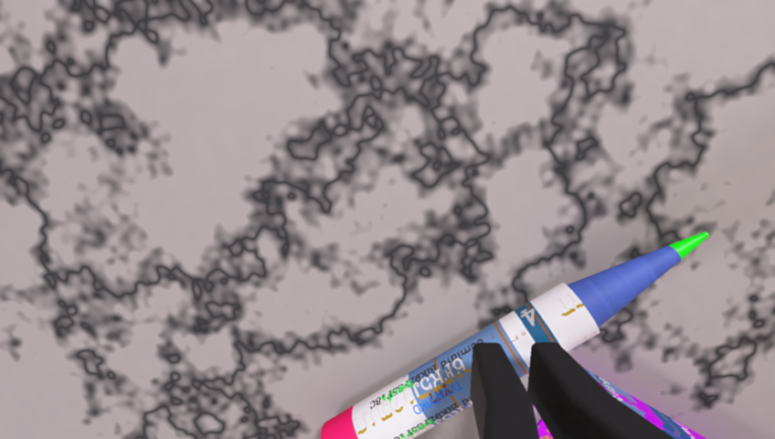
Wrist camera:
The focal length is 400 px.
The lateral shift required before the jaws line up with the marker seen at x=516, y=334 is 0.005 metres right.
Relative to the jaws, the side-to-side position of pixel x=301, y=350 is 0.059 metres left.
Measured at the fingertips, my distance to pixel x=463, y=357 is 0.018 metres.
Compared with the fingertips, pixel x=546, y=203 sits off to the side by 0.016 metres right.
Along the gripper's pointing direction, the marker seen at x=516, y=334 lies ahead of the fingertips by 0.012 metres.
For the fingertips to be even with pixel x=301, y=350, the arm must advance 0.028 metres.
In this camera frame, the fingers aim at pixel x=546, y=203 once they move up.
